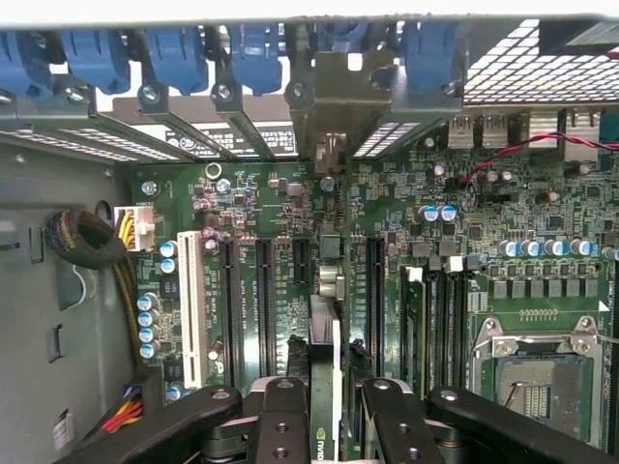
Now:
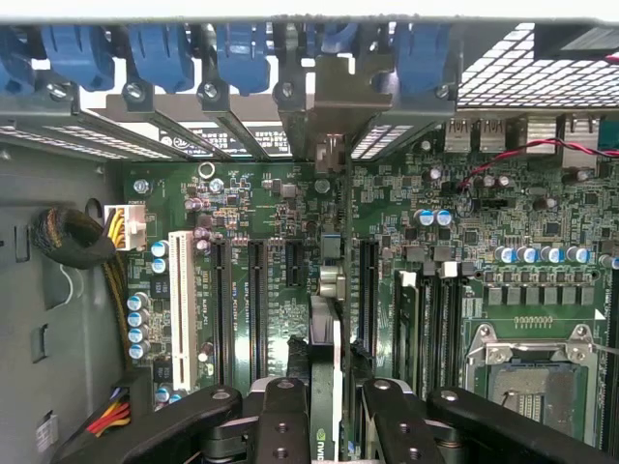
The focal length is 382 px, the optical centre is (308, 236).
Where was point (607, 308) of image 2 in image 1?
[611, 300]
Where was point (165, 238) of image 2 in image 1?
[174, 238]
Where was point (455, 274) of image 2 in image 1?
[460, 268]
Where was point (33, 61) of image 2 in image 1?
[51, 66]
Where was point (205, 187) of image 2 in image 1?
[212, 187]
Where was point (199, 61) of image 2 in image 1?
[213, 63]
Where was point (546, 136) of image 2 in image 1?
[548, 131]
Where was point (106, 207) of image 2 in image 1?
[116, 208]
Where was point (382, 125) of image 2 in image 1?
[389, 123]
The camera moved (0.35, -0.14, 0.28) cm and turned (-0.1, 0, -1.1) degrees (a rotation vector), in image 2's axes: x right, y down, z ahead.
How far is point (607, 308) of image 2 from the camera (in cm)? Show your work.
Match in image 1: (611, 300)
Lens distortion: small
Without the rotation = (611, 300) rotated by (0.1, 0, 1.1) degrees = (610, 305)
Parallax in x = 610 − 607 = 3 px, too small to triangulate
Depth ≈ 21.5 cm
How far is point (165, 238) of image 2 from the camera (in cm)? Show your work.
Match in image 1: (174, 238)
Lens distortion: small
Without the rotation = (174, 238) rotated by (0.1, 0, 1.1) degrees = (174, 235)
Parallax in x = 174 − 165 = 9 px, too small to triangulate
Depth ≈ 21.1 cm
